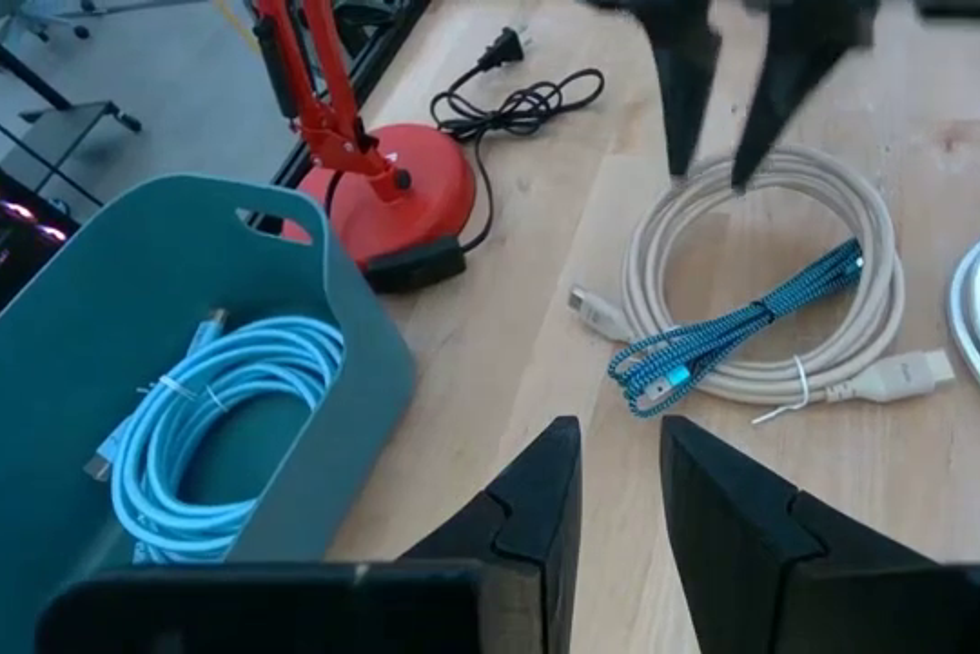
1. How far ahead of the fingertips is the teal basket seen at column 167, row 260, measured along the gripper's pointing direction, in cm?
26.3
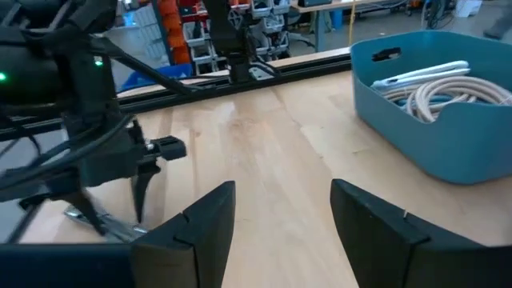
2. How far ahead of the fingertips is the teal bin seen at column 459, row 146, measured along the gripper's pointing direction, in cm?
16.8
